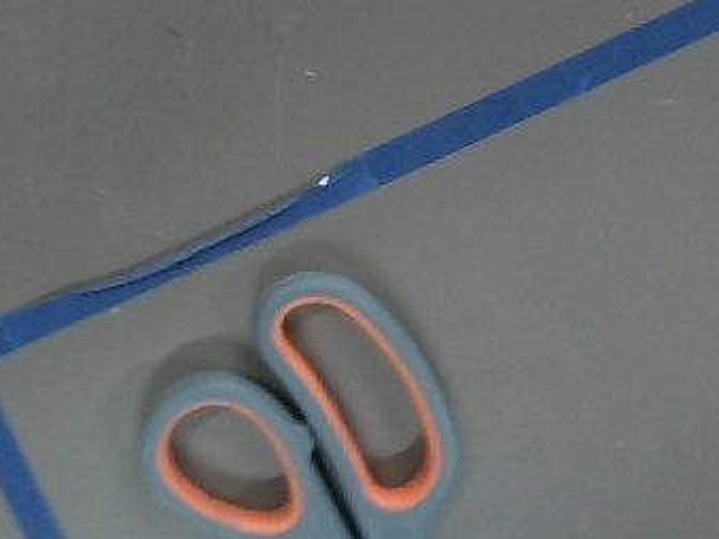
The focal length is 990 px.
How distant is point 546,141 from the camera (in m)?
0.262

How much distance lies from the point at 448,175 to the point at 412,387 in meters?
0.058

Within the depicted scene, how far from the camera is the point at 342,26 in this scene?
9.83 inches

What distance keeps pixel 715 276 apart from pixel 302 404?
0.117m

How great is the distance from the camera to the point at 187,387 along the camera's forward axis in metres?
0.255

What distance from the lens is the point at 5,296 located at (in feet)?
0.829

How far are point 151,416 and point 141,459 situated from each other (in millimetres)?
18

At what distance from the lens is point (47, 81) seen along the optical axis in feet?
0.798

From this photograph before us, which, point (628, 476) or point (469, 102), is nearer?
point (469, 102)

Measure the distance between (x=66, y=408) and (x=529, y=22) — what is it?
0.158 m

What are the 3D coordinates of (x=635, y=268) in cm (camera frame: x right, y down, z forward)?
(7.4, 0.0, 27.2)

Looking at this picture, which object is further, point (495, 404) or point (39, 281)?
point (495, 404)

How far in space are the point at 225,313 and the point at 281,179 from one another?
39 millimetres

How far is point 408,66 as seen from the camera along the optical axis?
25.4cm

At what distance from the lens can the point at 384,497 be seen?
0.880 feet

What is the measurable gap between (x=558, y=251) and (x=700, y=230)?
3.9 cm

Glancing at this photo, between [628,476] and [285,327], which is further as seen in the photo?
[628,476]

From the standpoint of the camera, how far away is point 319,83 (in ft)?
0.826

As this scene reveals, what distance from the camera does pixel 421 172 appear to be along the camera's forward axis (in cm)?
26.0

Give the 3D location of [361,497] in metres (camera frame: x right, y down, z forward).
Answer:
(0.000, 0.061, 0.267)

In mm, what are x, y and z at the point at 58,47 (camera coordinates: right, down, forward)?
(-76, -56, 242)
